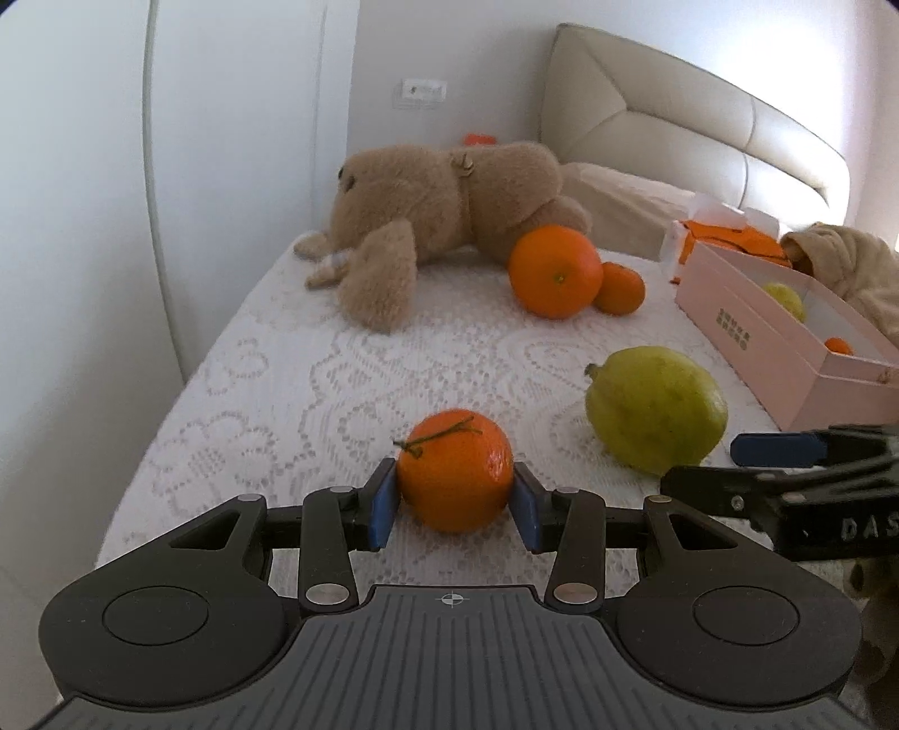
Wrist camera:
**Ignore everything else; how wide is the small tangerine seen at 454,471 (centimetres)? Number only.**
3.7

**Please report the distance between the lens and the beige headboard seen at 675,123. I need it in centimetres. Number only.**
125.8

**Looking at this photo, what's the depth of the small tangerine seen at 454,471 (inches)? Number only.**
4.9

